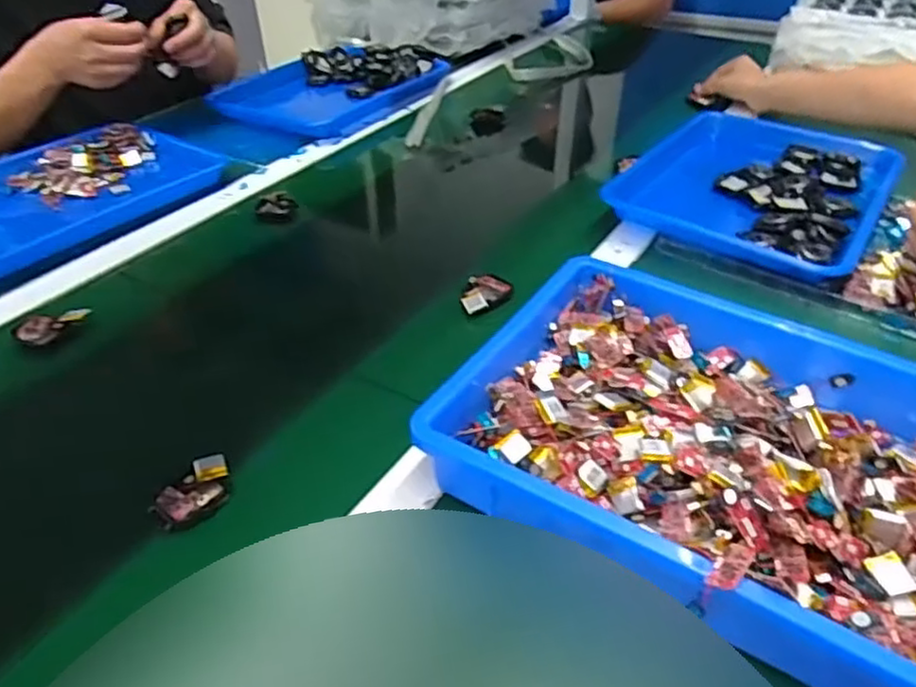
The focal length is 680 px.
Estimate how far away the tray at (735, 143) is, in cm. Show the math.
Edge pixels: (606, 182), (859, 262)
True size ≈ 29.6 cm
Size in the image = √((859 - 606)² + (262 - 182)²) = 265 px
Depth = focal length × true size / size in the image = 680 × 29.6 / 265 = 76.0 cm
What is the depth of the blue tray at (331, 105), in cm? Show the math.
Edge pixels: (207, 95), (424, 95)
True size ≈ 34.2 cm
Size in the image = 424 - 207 = 217 px
Depth = focal length × true size / size in the image = 680 × 34.2 / 217 = 107.2 cm
